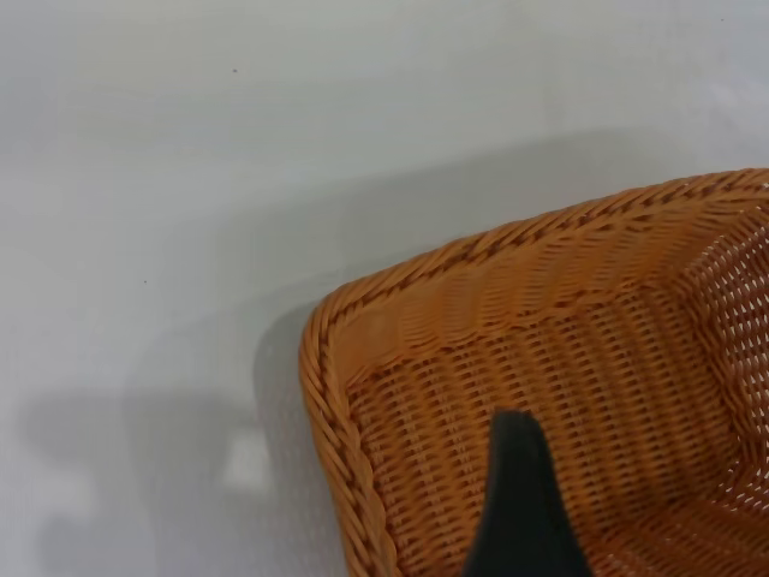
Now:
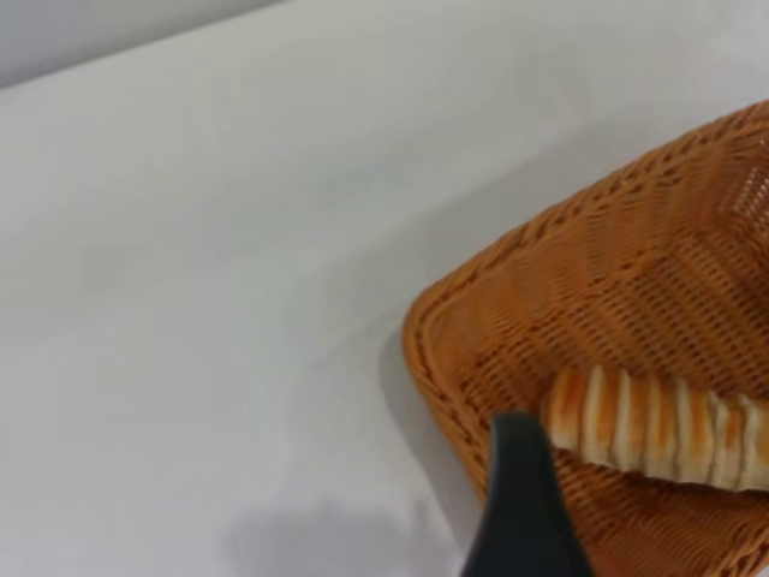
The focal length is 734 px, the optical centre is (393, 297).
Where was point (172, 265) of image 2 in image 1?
[24, 159]
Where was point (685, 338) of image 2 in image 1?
[601, 398]
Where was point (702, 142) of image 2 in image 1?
[686, 195]
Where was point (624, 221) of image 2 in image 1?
[579, 258]
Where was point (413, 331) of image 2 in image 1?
[319, 332]
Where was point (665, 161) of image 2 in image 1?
[643, 205]
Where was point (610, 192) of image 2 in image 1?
[579, 225]
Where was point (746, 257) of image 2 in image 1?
[682, 325]
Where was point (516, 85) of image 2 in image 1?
[493, 65]
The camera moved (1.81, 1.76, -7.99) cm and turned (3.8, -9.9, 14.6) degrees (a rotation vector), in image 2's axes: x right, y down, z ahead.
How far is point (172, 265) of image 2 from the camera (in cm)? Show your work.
Match in image 1: (24, 159)
Lens distortion: small
Corrected for the turn = (24, 159) rotated by (-3.8, 9.9, -14.6) degrees = (157, 291)
Parallax in y = 291 - 265 = 26 px
Pixels from centre = 291 - 297 = -6 px
Depth = (focal length · move down - pixels from centre · move ahead) / parallax = (734 · 1.76 - (-6) · (-7.99)) / 26 = (1291.84 - 47.94) / 26 = 1243.9 / 26 = 47.8 cm
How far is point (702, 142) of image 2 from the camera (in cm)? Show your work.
Match in image 1: (686, 195)
Lens distortion: small
Corrected for the turn = (686, 195) rotated by (-3.8, 9.9, -14.6) degrees = (807, 145)
Parallax in x = 807 - 702 = 105 px
Pixels from centre = 807 - 393 = 414 px
Depth = (focal length · move right - pixels from centre · move ahead) / parallax = (734 · 1.81 - 414 · (-7.99)) / 105 = (1328.54 - (-3307.86)) / 105 = 4636.4 / 105 = 44.2 cm
